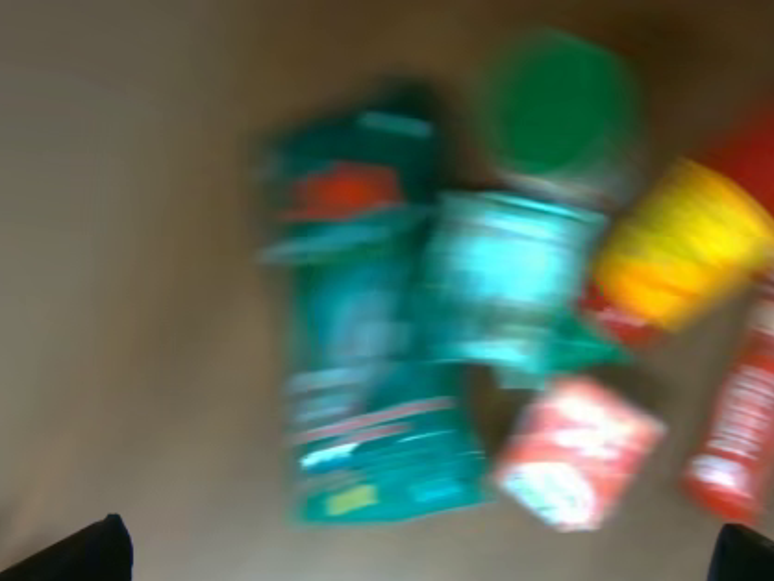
Shift the hand to face the green-lidded jar at (560, 104): how much over and up or down in mm?
71 to the right, 49 up
Along the approach direction, how far is the green-lidded jar at (560, 104) past the fingertips in mm? Just the number.
260
